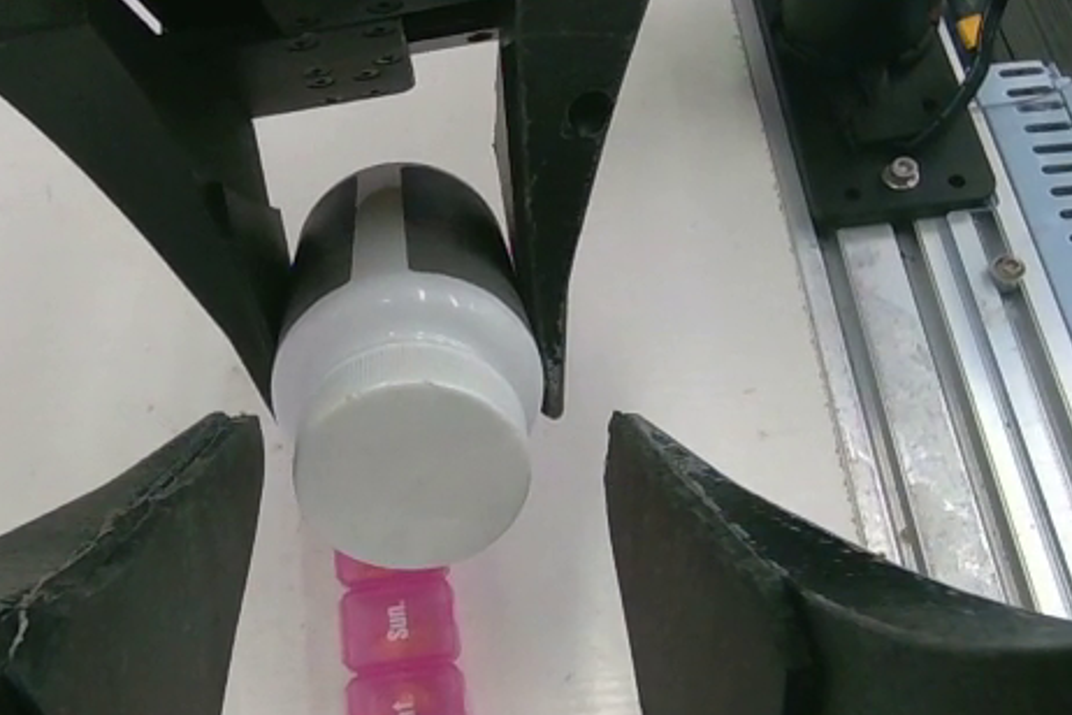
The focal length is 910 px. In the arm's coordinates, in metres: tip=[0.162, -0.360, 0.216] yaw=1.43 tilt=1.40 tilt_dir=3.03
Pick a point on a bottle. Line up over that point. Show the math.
Bottle: at (409, 381)
Spot straight below the gripper: (428, 437)
Offset right in the image: about 0.000 m
Offset up in the image: about 0.003 m
Image right, in the arm's axes = (cos(yaw), sin(yaw)) = (cos(1.43), sin(1.43)) = (0.140, 0.990)
Image up, in the arm's axes = (-sin(yaw), cos(yaw)) = (-0.990, 0.140)
Move = offset right * image right + offset up * image up = 0.000 * (0.140, 0.990) + 0.003 * (-0.990, 0.140) = (-0.003, 0.000) m
Target = tip + move = (0.162, -0.360) + (-0.003, 0.000) = (0.159, -0.360) m
Length of the move = sqrt((-0.003)^2 + 0.000^2) = 0.003 m
Lined up to begin with (within 0.02 m)? 0.003 < 0.02, so yes
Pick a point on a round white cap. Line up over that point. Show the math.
Round white cap: at (414, 435)
Spot straight below the gripper: (428, 437)
Offset right in the image: about -0.001 m
Offset up in the image: about -0.002 m
Image right, in the arm's axes = (cos(yaw), sin(yaw)) = (cos(1.43), sin(1.43)) = (0.140, 0.990)
Image up, in the arm's axes = (-sin(yaw), cos(yaw)) = (-0.990, 0.140)
Move = offset right * image right + offset up * image up = -0.001 * (0.140, 0.990) + (-0.002) * (-0.990, 0.140) = (0.002, -0.001) m
Target = tip + move = (0.162, -0.360) + (0.002, -0.001) = (0.164, -0.361) m
Length of the move = sqrt(0.002^2 + (-0.001)^2) = 0.002 m
Lined up to begin with (within 0.02 m)? 0.002 < 0.02, so yes
